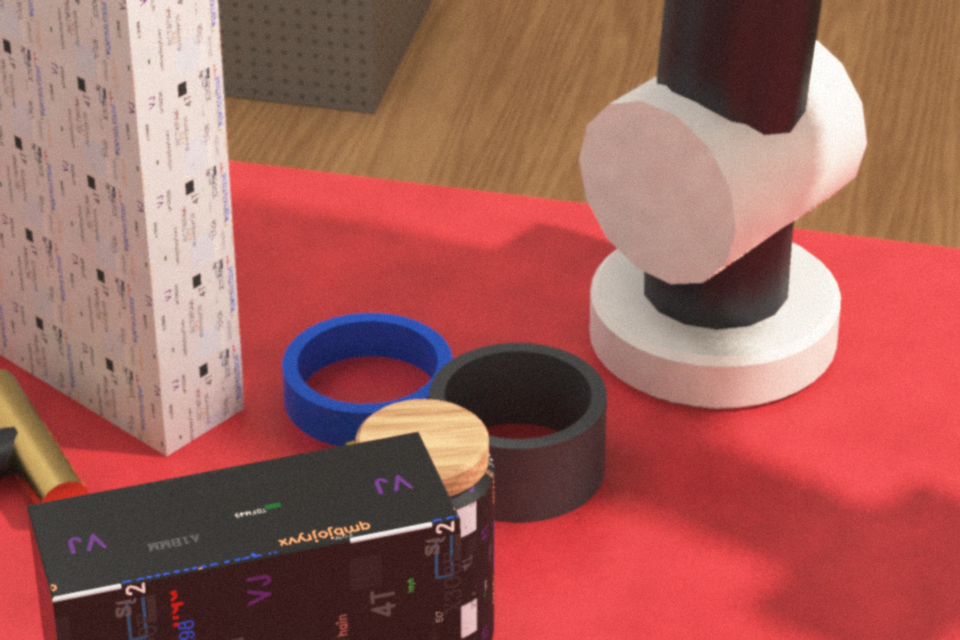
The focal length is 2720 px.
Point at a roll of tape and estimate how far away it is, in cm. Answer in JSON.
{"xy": [349, 344], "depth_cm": 150.2}
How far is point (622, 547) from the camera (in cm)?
137.3
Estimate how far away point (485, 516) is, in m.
1.254
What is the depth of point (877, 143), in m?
3.454
